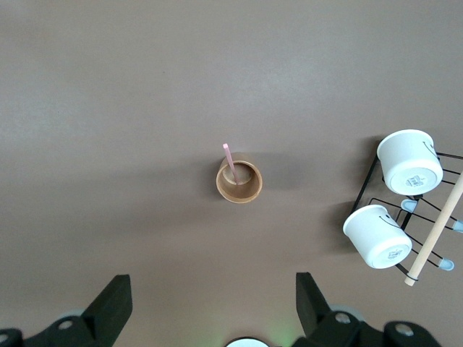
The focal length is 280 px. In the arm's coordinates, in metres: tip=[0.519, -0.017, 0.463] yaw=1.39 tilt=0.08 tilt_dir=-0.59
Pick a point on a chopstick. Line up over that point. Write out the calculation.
Chopstick: pixel (230, 160)
Where the gripper would land: (231, 169)
Gap right in the image ≈ -0.002 m
Gap up in the image ≈ 0.017 m
Image right, in the arm's axes = (cos(yaw), sin(yaw)) = (cos(1.39), sin(1.39)) = (0.180, 0.984)
Image up, in the arm's axes = (-sin(yaw), cos(yaw)) = (-0.984, 0.180)
Move = gap right · image right + gap up · image up = -0.002 · (0.180, 0.984) + 0.017 · (-0.984, 0.180) = (-0.017, 0.001) m
New position = tip + move = (0.519, -0.017) + (-0.017, 0.001) = (0.502, -0.016) m
Length of the move = √((-0.017)² + 0.001²) = 0.017 m
Lined up before the move (within 0.02 m)? 0.017 < 0.02, so yes
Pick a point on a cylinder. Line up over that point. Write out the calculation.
Cylinder: pixel (239, 181)
Where the gripper would land: (231, 169)
Gap right in the image ≈ 0.015 m
Gap up in the image ≈ -0.038 m
Image right, in the arm's axes = (cos(yaw), sin(yaw)) = (cos(1.39), sin(1.39)) = (0.180, 0.984)
Image up, in the arm's axes = (-sin(yaw), cos(yaw)) = (-0.984, 0.180)
Move = gap right · image right + gap up · image up = 0.015 · (0.180, 0.984) + (-0.038) · (-0.984, 0.180) = (0.040, 0.008) m
New position = tip + move = (0.519, -0.017) + (0.040, 0.008) = (0.559, -0.009) m
Length of the move = √(0.040² + 0.008²) = 0.041 m
Lined up before the move (within 0.02 m)? 0.041 ≥ 0.02, so no
